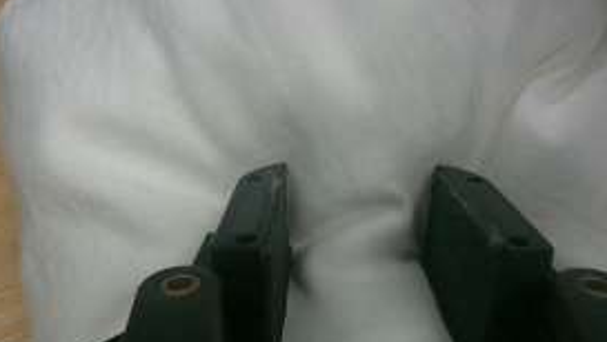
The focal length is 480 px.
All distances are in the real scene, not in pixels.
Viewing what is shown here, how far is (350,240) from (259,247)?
0.134 feet

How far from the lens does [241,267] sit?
0.075m

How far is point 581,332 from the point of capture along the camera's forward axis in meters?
0.058

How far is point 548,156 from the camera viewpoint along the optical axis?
0.439 feet

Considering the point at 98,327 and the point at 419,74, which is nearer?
the point at 98,327

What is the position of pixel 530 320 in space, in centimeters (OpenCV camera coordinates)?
(3.7, 2.4, 7.6)

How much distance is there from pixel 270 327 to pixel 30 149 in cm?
6.1

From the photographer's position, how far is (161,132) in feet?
0.328

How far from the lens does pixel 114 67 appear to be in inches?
3.99

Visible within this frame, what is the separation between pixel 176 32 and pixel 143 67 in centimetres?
2.0

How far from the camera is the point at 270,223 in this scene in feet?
0.272

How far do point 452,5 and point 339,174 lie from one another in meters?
0.058

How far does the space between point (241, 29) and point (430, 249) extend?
0.068m

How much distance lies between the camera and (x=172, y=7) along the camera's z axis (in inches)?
4.75

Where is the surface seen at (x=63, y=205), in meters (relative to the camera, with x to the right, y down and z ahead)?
(-0.047, 0.007, 0.096)

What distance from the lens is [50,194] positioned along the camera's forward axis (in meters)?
0.097

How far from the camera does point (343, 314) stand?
0.099 m

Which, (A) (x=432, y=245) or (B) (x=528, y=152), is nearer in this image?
(A) (x=432, y=245)

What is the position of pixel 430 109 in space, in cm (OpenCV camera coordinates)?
(2.9, -1.4, 11.2)

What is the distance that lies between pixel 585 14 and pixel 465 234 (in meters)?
0.097
